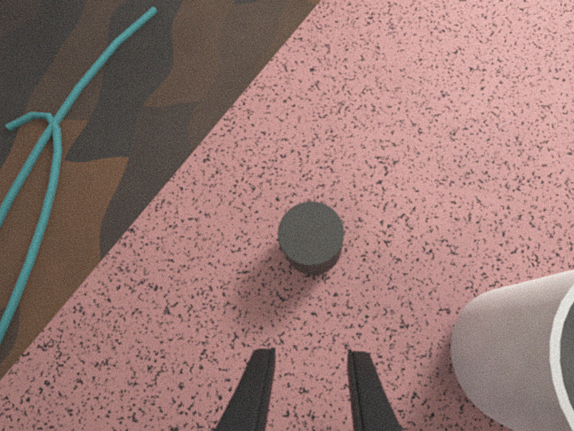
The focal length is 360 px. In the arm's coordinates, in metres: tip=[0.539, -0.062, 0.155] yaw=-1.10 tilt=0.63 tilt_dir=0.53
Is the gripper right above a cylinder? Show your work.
Cylinder: at (311, 237)
Spot straight below the gripper: (320, 343)
Gap right in the picture ≈ -0.006 m
Gap up in the picture ≈ 0.055 m
Picture right, in the arm's axes = (cos(yaw), sin(yaw)) = (cos(-1.10), sin(-1.10)) = (0.454, -0.891)
Picture up, in the arm's axes = (-sin(yaw), cos(yaw)) = (0.891, 0.454)
Move = gap right · picture right + gap up · picture up = -0.006 · (0.454, -0.891) + 0.055 · (0.891, 0.454) = (0.046, 0.030) m
Goal = tip + move = (0.539, -0.062) + (0.046, 0.030) = (0.585, -0.032) m
Length of the move = √(0.046² + 0.030²) = 0.055 m
Lined up (within 0.02 m)? 0.055 ≥ 0.02, so no
